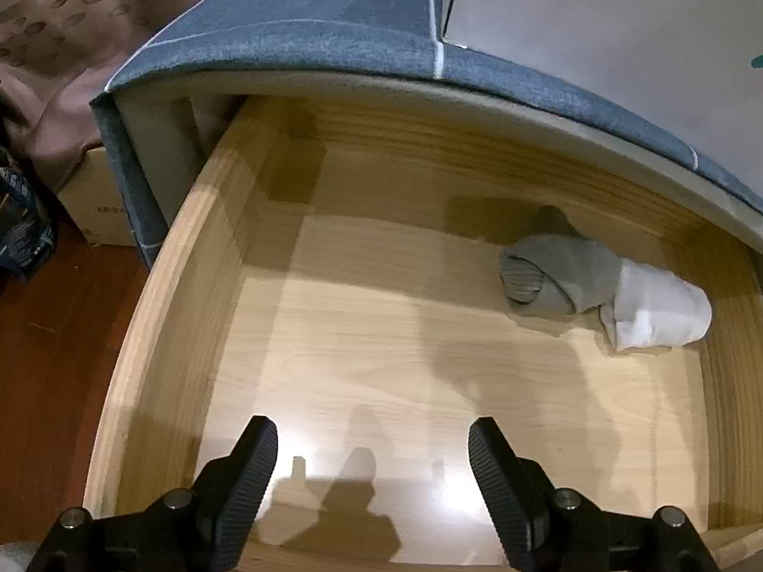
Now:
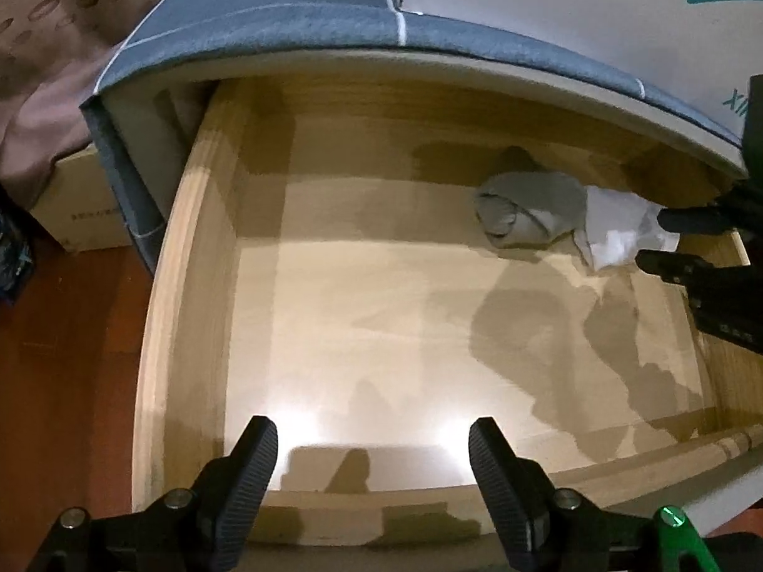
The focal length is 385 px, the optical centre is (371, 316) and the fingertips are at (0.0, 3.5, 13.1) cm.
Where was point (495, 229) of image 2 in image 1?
[518, 294]
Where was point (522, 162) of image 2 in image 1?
[557, 225]
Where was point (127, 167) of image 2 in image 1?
[136, 173]
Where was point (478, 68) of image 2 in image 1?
[520, 115]
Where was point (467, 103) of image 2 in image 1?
[506, 154]
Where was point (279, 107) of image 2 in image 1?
[311, 133]
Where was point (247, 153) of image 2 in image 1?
[269, 178]
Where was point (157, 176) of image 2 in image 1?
[166, 187]
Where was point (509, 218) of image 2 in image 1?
[534, 285]
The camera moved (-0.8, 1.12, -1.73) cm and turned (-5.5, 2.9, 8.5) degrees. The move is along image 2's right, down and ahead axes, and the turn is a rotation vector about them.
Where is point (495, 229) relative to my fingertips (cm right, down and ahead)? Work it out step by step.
Match in image 1: (518, 294)
Lens distortion: small
Without the rotation = (518, 294) rotated by (5.5, -2.9, -8.5) degrees = (490, 237)
Parallax in y = 237 - 229 = 8 px, too small to triangulate
Estimated depth ≈ 24.1 cm
Right of the camera ≈ 8.2 cm
Down from the camera ≈ -5.8 cm
Offset = (right, down, depth) - fingertips = (8.2, -5.8, 24.1) - (0.0, 3.5, 13.1) = (8.2, -9.3, 11.0) cm
Between the fingers? no
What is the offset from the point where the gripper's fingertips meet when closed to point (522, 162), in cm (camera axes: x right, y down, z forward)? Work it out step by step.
Match in image 1: (557, 225)
Lens distortion: too large to triangulate
Estimated depth ≈ 26.3 cm
Right of the camera ≈ 11.6 cm
Down from the camera ≈ -11.9 cm
Offset = (right, down, depth) - fingertips = (11.6, -11.9, 26.3) - (0.0, 3.5, 13.1) = (11.6, -15.4, 13.2) cm
Between the fingers? no
